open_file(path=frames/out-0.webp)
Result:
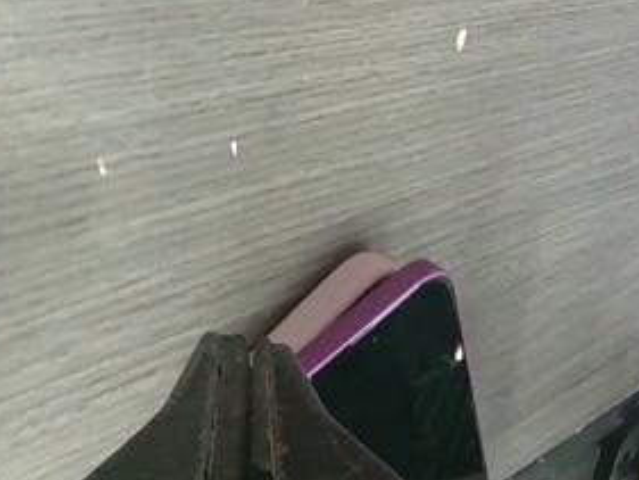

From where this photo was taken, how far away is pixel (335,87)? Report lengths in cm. Approx. 21.7 cm
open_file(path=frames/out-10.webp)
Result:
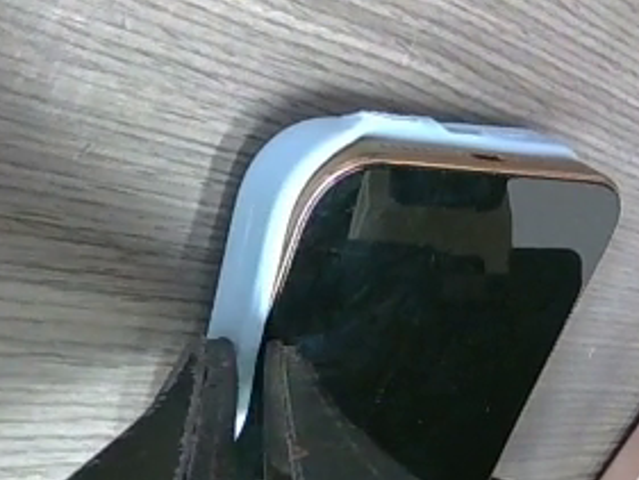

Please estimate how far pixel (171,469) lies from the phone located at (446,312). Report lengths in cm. Approx. 8.3 cm
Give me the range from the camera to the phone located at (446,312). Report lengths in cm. Approx. 16.1 cm
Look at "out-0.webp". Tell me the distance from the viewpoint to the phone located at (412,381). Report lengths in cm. Approx. 24.8 cm
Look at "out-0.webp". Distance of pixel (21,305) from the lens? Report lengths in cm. Approx. 17.5 cm
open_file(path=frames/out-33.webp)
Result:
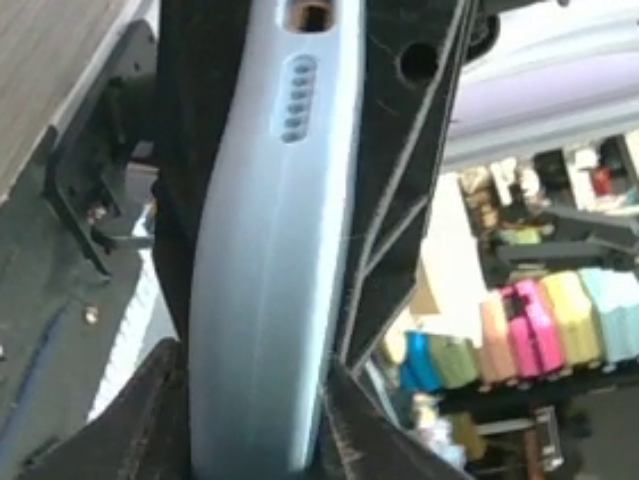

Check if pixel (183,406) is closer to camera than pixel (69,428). Yes
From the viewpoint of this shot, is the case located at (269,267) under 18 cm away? Yes
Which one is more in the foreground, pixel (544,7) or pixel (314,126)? Pixel (314,126)
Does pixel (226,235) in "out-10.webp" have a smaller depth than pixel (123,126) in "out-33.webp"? Yes
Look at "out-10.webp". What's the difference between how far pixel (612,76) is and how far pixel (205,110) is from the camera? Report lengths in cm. Approx. 5.9 cm
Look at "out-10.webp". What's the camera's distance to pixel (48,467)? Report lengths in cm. Approx. 15.1 cm
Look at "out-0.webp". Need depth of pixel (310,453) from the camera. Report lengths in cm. Approx. 9.3 cm
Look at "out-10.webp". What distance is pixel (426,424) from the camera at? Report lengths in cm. Approx. 17.4 cm
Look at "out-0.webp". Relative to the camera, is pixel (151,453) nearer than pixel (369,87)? Yes
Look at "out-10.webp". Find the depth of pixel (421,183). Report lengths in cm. Approx. 14.5 cm
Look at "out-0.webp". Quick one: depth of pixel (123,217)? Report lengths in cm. Approx. 18.6 cm
